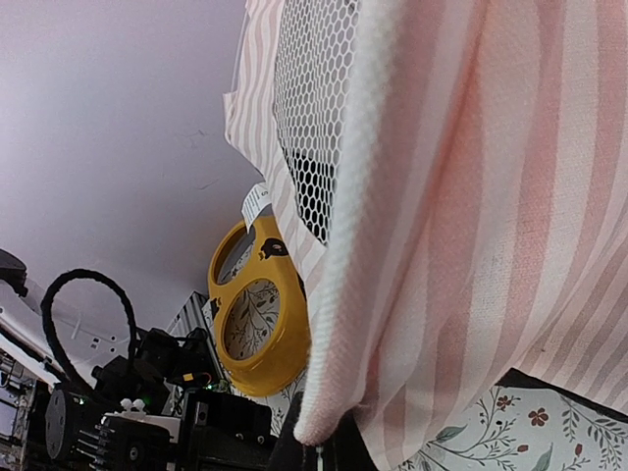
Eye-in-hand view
**how far away is point column 487, row 394 from the camera in this shot
Answer in inches.**
About 9.8 inches.

**At what distance from the camera does point column 325, row 347 appear (inches)?**
About 2.8 inches.

**Depth estimate for point column 553, row 114, please. Answer in inches.**
About 3.0 inches.

**Can you tell how far point column 136, row 148 is from the camera (inches)?**
About 22.0 inches.

